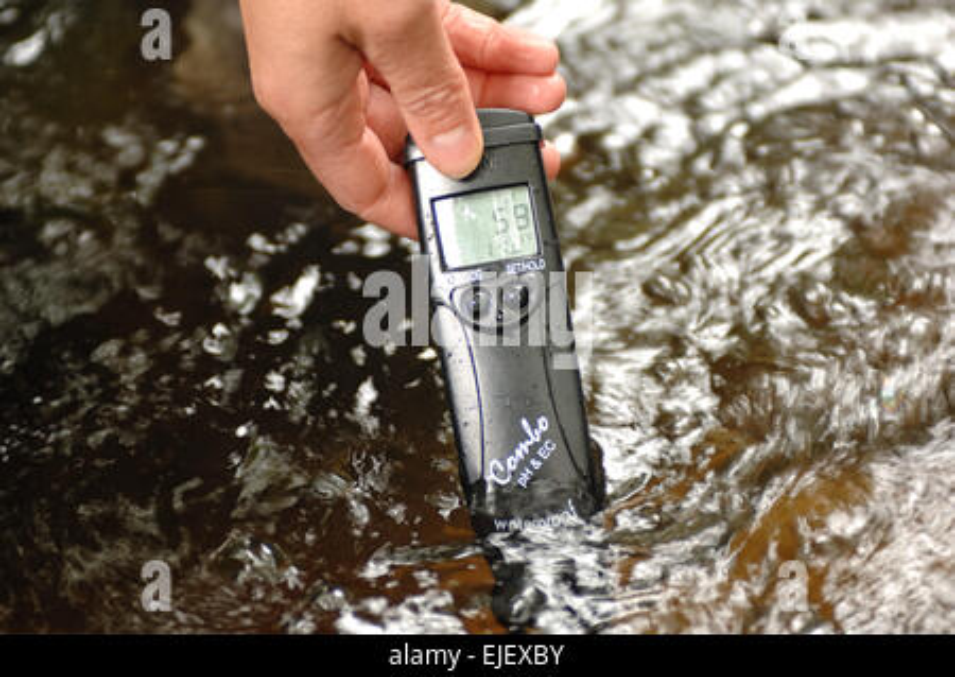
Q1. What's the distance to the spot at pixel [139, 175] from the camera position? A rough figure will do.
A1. Around 0.52 m

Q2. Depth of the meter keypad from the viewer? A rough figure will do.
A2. Around 0.42 m

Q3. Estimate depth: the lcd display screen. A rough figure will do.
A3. Around 0.42 m

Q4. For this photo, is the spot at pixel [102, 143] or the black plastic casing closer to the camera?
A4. The black plastic casing

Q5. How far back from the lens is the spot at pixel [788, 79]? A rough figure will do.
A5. Around 0.55 m

